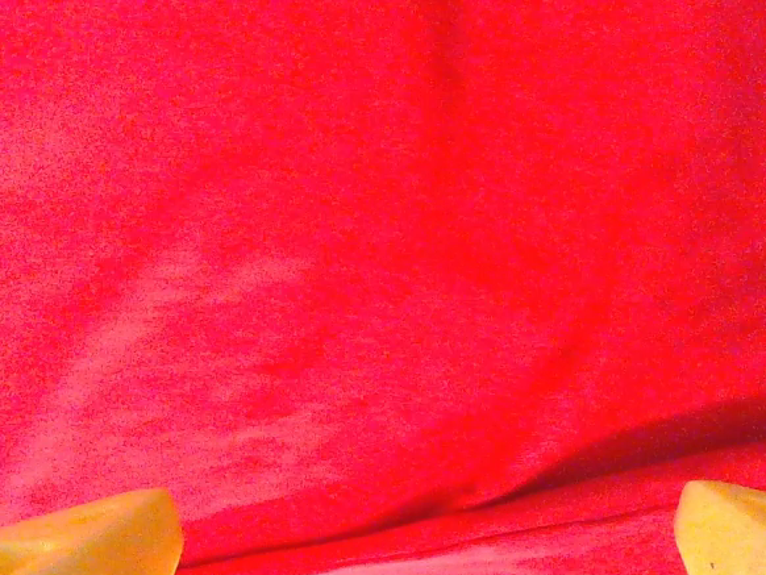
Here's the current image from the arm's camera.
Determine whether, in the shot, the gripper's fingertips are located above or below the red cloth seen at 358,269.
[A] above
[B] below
B
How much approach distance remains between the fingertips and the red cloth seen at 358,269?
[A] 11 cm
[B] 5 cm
B
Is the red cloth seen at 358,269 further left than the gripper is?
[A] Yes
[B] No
A
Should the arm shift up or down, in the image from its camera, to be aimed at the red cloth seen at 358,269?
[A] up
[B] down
A
